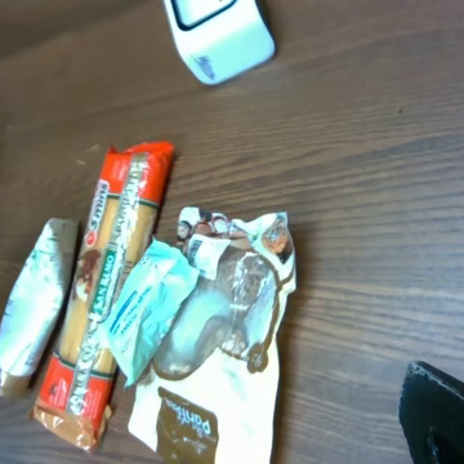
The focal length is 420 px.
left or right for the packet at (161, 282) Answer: left
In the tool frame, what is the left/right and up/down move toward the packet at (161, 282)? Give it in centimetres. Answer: 3.2 to the left and 12.8 down
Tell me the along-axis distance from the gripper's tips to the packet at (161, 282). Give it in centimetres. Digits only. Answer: 25.0
